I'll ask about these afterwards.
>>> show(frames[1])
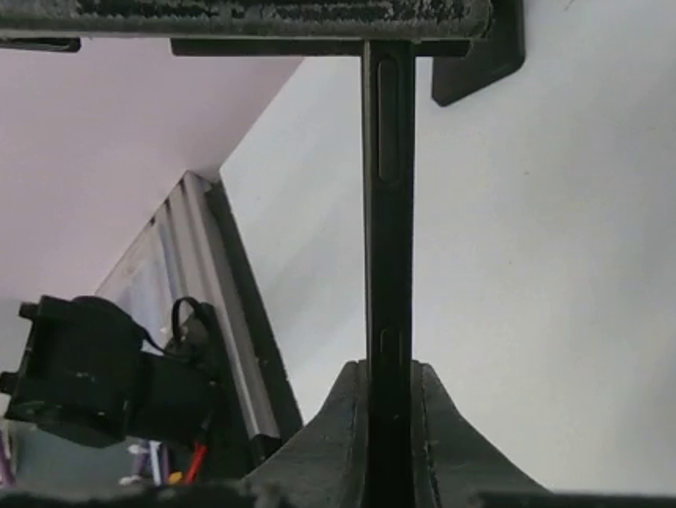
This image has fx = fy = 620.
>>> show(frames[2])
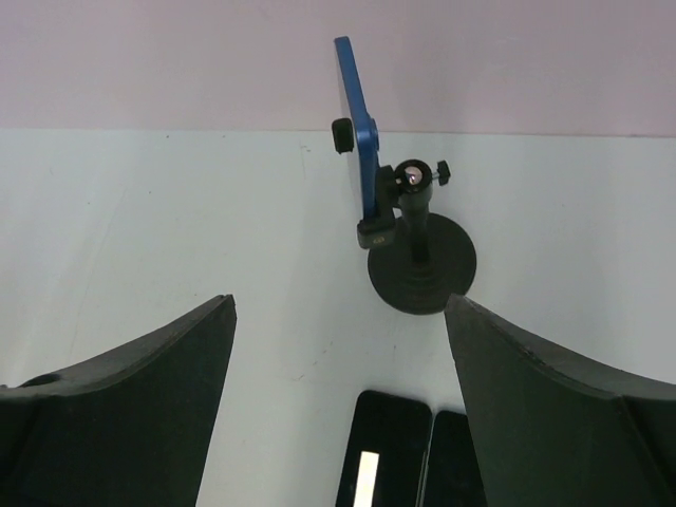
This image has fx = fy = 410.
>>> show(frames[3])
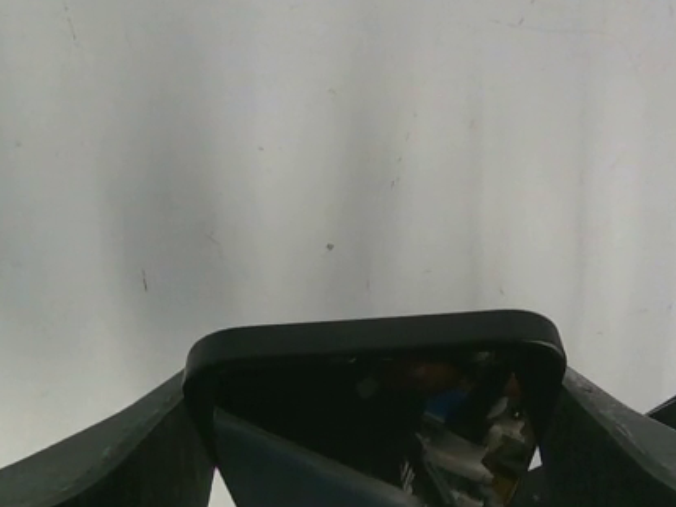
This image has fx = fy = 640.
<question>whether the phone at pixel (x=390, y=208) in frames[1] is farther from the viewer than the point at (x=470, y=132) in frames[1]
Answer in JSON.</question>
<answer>{"value": false}</answer>
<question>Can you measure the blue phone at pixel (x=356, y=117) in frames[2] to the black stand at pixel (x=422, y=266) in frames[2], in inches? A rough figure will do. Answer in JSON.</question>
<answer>{"value_in": 10}</answer>
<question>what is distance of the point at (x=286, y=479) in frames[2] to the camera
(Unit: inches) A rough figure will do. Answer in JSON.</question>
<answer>{"value_in": 15}</answer>
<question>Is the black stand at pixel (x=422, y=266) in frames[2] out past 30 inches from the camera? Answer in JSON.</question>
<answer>{"value": false}</answer>
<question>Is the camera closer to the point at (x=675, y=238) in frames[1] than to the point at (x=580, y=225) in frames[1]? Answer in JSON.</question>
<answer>{"value": true}</answer>
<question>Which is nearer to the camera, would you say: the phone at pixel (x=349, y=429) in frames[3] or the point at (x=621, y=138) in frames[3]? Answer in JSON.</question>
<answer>{"value": "phone at pixel (x=349, y=429) in frames[3]"}</answer>
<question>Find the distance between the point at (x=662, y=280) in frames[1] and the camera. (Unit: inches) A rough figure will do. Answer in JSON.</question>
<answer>{"value_in": 10}</answer>
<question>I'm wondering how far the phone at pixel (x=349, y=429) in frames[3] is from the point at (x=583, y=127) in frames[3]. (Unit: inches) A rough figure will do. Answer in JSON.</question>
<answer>{"value_in": 16}</answer>
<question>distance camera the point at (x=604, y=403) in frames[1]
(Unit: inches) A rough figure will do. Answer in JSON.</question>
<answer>{"value_in": 10}</answer>
